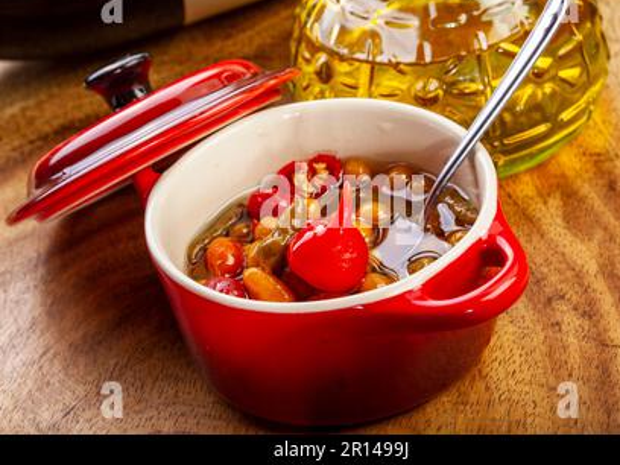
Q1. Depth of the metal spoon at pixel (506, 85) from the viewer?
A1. 50.1 centimetres

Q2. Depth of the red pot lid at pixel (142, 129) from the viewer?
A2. 49.3 centimetres

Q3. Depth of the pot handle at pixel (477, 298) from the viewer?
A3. 44.5 centimetres

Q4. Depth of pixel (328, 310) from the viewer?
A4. 44.7 centimetres

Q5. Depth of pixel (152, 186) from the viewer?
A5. 50.8 centimetres

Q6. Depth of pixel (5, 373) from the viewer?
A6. 50.6 centimetres

